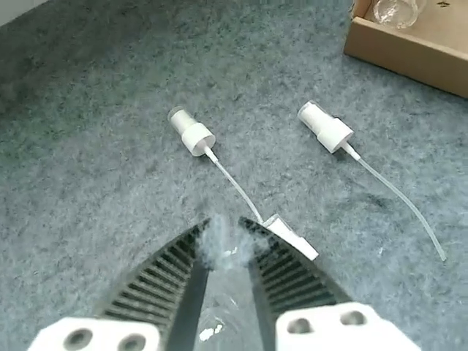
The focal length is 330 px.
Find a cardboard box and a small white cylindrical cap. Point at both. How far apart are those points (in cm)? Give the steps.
Cardboard box: at (428, 51), depth: about 23.9 cm
Small white cylindrical cap: at (332, 131), depth: about 24.6 cm
Offset in the image plane: about 8.8 cm
Depth offset = 24.6 - 23.9 = 0.7 cm
Total distance = sqrt(offset in the image plane^2 + depth offset^2) = sqrt(8.8^2 + 0.7^2) = 8.8 cm
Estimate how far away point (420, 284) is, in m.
0.228
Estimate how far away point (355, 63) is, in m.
0.283
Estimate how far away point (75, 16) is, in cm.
33.7
